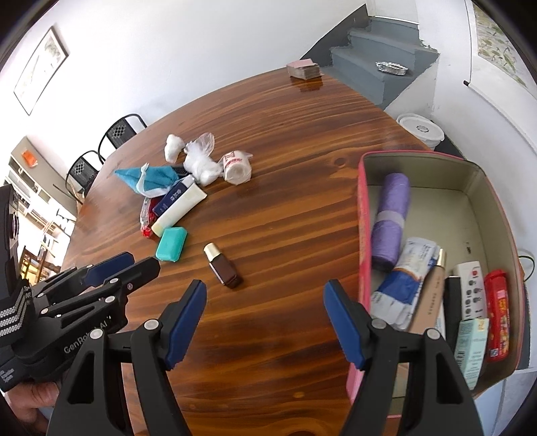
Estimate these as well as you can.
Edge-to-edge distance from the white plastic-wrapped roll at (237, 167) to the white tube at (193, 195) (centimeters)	4.2 centimetres
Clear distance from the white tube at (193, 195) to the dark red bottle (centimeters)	9.2 centimetres
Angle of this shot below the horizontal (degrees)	52°
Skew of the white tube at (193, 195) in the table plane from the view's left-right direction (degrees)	49°
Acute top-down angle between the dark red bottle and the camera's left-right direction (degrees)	48°
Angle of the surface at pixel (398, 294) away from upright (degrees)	75°
